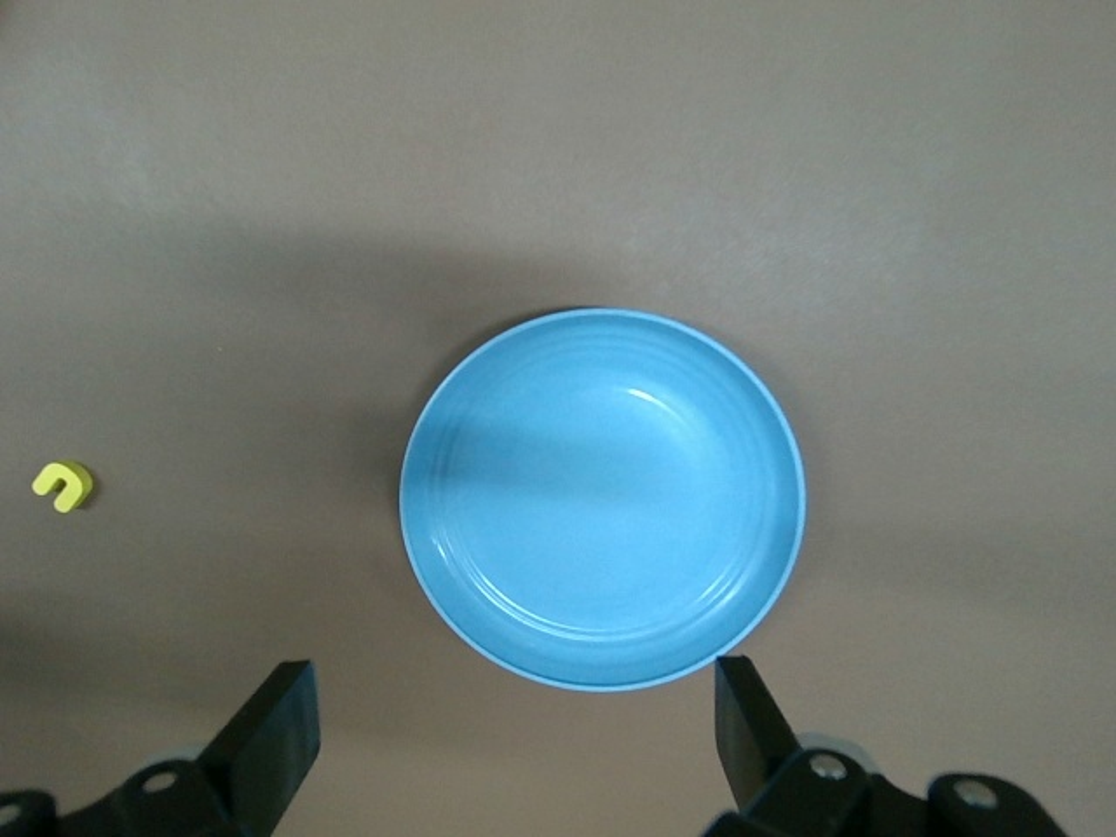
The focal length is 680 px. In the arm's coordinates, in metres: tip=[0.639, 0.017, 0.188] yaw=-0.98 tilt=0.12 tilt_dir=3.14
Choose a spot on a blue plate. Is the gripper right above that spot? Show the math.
Blue plate: at (602, 492)
Spot straight below the gripper: (560, 461)
Gap right in the picture ≈ 0.021 m
Gap up in the picture ≈ -0.017 m
Picture right, in the arm's axes = (cos(yaw), sin(yaw)) = (cos(-0.98), sin(-0.98)) = (0.557, -0.830)
Picture up, in the arm's axes = (-sin(yaw), cos(yaw)) = (0.830, 0.557)
Move = gap right × picture right + gap up × picture up = 0.021 × (0.557, -0.830) + (-0.017) × (0.830, 0.557) = (-0.002, -0.027) m
New position = tip + move = (0.639, 0.017) + (-0.002, -0.027) = (0.637, -0.010) m
Length of the move = √((-0.002)² + (-0.027)²) = 0.027 m
Lined up (within 0.02 m)? 0.027 ≥ 0.02, so no
